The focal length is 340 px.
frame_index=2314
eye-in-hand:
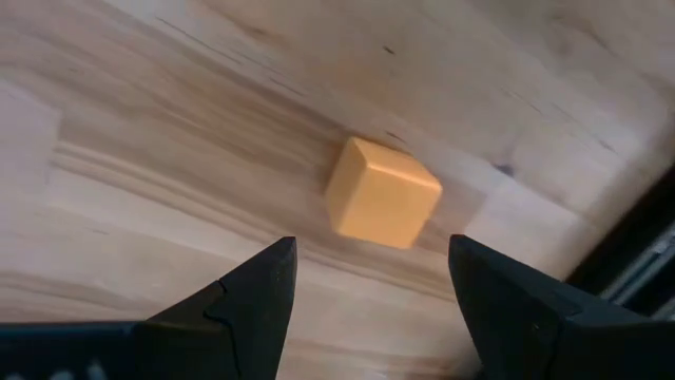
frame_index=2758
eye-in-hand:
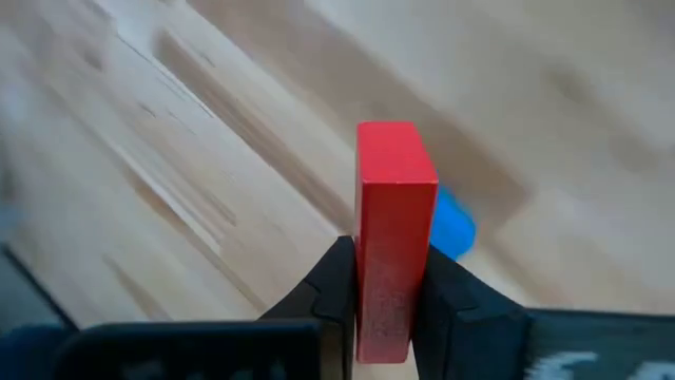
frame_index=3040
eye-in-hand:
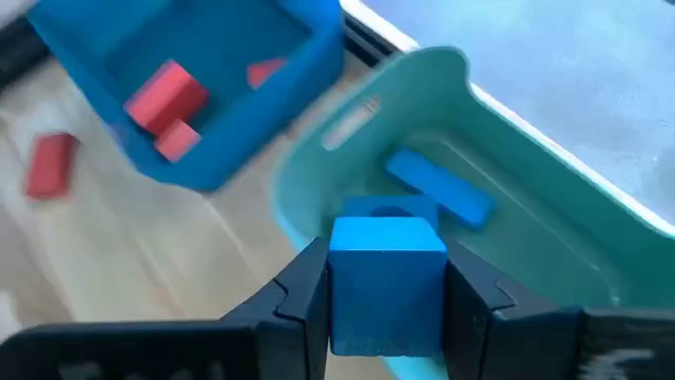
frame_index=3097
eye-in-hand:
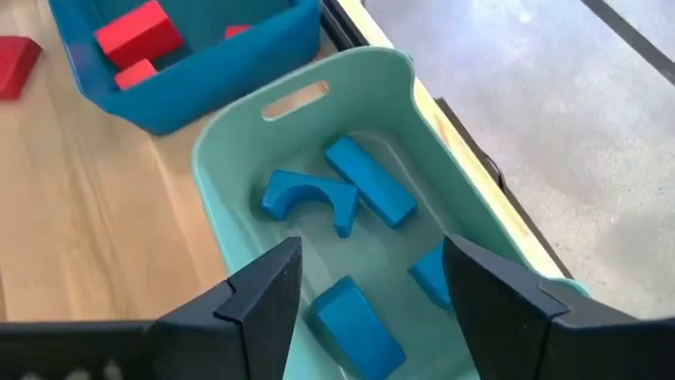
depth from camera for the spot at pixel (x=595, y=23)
About 138.6 centimetres from the camera.

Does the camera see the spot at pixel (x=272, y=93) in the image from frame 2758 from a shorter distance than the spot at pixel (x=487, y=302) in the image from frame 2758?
no

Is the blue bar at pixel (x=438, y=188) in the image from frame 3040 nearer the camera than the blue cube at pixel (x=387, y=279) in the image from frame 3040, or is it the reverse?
The blue cube is nearer the lens.

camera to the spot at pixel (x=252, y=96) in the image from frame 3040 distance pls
It's 23.4 centimetres away.

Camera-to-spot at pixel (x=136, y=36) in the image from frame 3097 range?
Roughly 29.0 centimetres.

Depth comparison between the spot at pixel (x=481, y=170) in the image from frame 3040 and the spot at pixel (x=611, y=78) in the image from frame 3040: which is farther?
The spot at pixel (x=611, y=78) in the image from frame 3040 is the farther one.

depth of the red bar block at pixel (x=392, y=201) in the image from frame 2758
Looks like 6.8 centimetres.

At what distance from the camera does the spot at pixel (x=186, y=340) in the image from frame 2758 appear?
About 3.6 centimetres from the camera.

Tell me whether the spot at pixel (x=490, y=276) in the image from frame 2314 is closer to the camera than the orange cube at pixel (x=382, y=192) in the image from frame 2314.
yes

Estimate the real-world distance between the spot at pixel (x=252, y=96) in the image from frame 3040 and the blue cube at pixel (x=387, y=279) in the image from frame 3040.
Approximately 18.8 centimetres.

